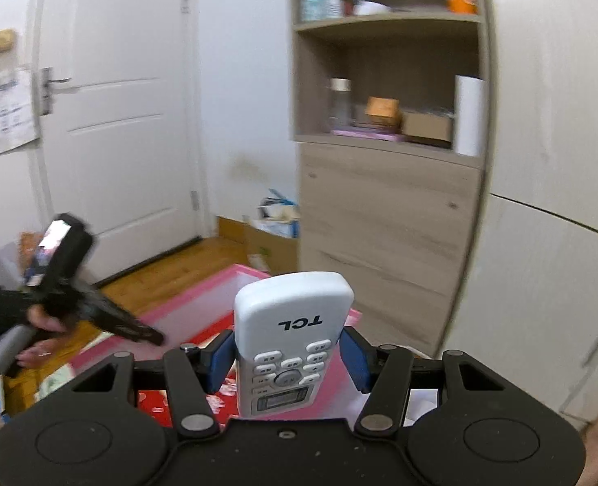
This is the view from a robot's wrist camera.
(1) Find the real distance, not the image one, between the white TCL remote at <291, 310> and pixel <203, 72>.
Solution: 1.624 m
(2) Assess if pixel <374, 224> is at a larger distance from the camera than the pink box at <193, 306>.
Solution: yes
(3) hey which is further back, the white door at <107, 127> or the white TCL remote at <291, 310>
Solution: the white door
(4) Check which of pixel <151, 345> and pixel <203, 72> is farther from the camera.
Solution: pixel <203, 72>
(5) Compare pixel <174, 408> with pixel <107, 196>: which one is closer to the camera?
Solution: pixel <174, 408>
(6) So how far away from us is pixel <413, 148> in this picture?
Solution: 0.581 m
(7) I'd like the distance from the camera to pixel <494, 93>.
Solution: 0.426 m
(8) Between the white door at <107, 127> and pixel <374, 224>, how far is it?
Solution: 1.171 m
